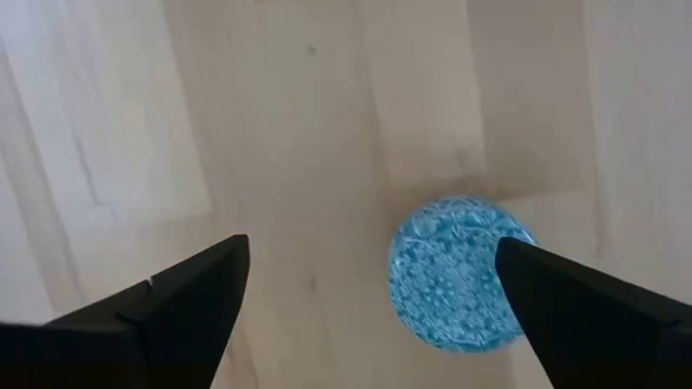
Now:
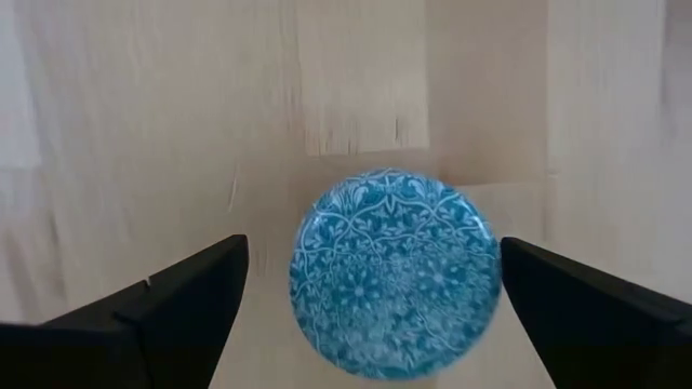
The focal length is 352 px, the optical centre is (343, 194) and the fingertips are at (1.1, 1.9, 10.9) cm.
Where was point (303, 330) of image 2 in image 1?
[401, 319]
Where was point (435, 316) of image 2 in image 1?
[497, 307]
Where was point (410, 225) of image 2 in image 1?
[472, 244]
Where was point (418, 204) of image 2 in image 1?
[477, 229]
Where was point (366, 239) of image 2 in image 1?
[441, 255]
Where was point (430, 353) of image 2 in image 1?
[496, 333]
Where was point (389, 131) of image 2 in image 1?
[452, 160]
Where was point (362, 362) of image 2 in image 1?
[445, 340]
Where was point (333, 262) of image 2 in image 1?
[419, 272]
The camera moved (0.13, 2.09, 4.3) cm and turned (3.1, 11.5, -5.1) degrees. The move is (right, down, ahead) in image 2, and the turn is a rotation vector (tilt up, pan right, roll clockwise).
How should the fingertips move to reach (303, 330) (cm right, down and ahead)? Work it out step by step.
In image 1: (401, 319)
Lens distortion: small
With the camera's turn undone = (401, 319) rotated by (-3.1, -11.5, 5.1) degrees = (318, 341)
Parallax in x = 318 − 303 = 15 px
Pixels from centre = 318 − 343 = -25 px
Depth = (focal length × move right − pixels from centre × move ahead) ÷ parallax = (352 × 0.13 − (-25) × 4.3) ÷ 15 = (45.76 − (-107.5)) ÷ 15 = 153.26 ÷ 15 = 10.2 cm
Right of the camera = (x − centre x) × depth ÷ focal length = (303 − 343) × 10.2 ÷ 352 = -1.2 cm
Down from the camera = (y − centre y) × depth ÷ focal length = (330 − 194) × 10.2 ÷ 352 = 3.9 cm
Offset = (right, down, depth) − fingertips = (-1.2, 3.9, 10.2) − (1.1, 1.9, 10.9) = (-2.3, 2.0, -0.7) cm
Is that point where the fingertips would close? maybe
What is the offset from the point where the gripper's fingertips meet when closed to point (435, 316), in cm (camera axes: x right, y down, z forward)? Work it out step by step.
In image 1: (497, 307)
Lens distortion: small
With the camera's turn undone = (497, 307) rotated by (-3.1, -11.5, 5.1) degrees = (410, 331)
Parallax in x = 410 − 435 = -25 px
Pixels from centre = 410 − 343 = 67 px
Depth = (focal length × move right − pixels from centre × move ahead) ÷ parallax = (352 × 0.13 − 67 × 4.3) ÷ (-25) = (45.76 − 288.1) ÷ (-25) = -242.34 ÷ (-25) = 9.7 cm
Right of the camera = (x − centre x) × depth ÷ focal length = (435 − 343) × 9.7 ÷ 352 = 2.5 cm
Down from the camera = (y − centre y) × depth ÷ focal length = (316 − 194) × 9.7 ÷ 352 = 3.4 cm
Offset = (right, down, depth) − fingertips = (2.5, 3.4, 9.7) − (1.1, 1.9, 10.9) = (1.4, 1.5, -1.2) cm
Is that point where the fingertips would close? yes
